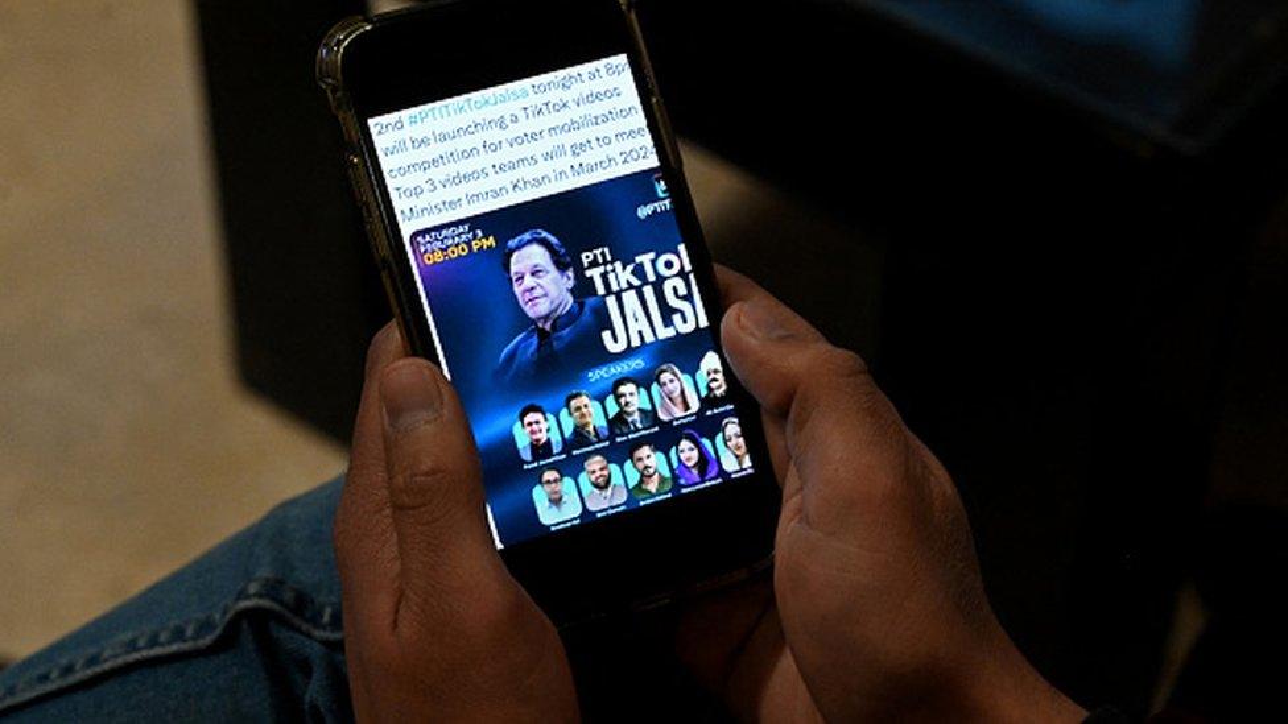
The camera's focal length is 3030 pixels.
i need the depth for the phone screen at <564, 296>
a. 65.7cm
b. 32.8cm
a
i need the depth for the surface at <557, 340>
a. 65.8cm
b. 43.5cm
a
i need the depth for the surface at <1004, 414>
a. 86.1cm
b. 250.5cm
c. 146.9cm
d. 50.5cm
a
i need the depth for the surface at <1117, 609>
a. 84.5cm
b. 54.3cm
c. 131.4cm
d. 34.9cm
a
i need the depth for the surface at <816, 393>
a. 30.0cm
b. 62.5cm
b
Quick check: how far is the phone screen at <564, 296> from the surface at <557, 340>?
1.0cm
